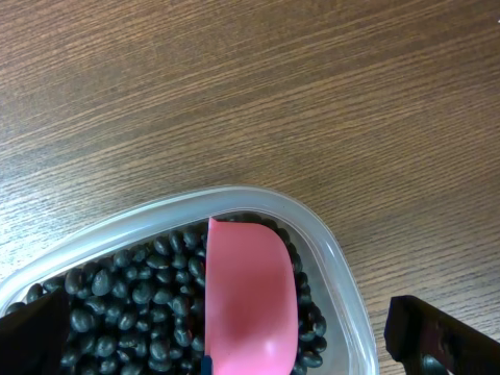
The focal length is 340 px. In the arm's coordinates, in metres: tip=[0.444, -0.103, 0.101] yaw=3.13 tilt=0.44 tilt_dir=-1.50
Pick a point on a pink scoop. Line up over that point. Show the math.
Pink scoop: pixel (251, 329)
Going straight down, the gripper lands at: (236, 277)
Gap right in the picture ≈ 0.006 m
Gap up in the picture ≈ -0.019 m
Picture right, in the arm's axes = (cos(yaw), sin(yaw)) = (cos(3.13), sin(3.13)) = (-1.000, 0.012)
Picture up, in the arm's axes = (-sin(yaw), cos(yaw)) = (-0.012, -1.000)
Move = gap right × picture right + gap up × picture up = 0.006 × (-1.000, 0.012) + (-0.019) × (-0.012, -1.000) = (-0.006, 0.019) m
Goal = tip + move = (0.444, -0.103) + (-0.006, 0.019) = (0.438, -0.084) m
Distance to move = √((-0.006)² + 0.019²) = 0.01992 m
Lined up before the move (within 0.02 m)? 0.01992 < 0.02, so yes
